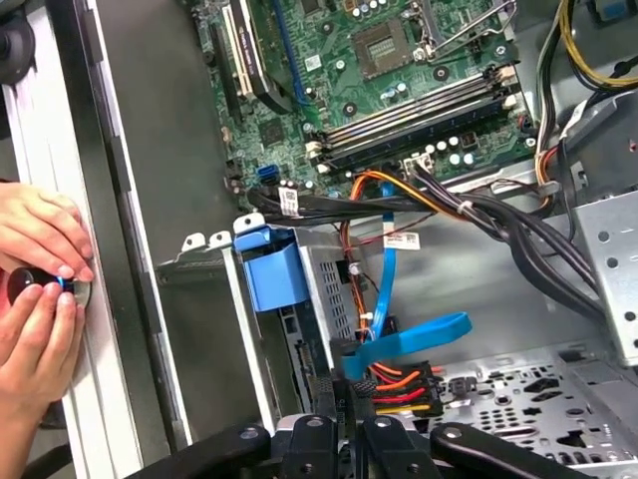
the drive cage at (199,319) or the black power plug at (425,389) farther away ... drive cage
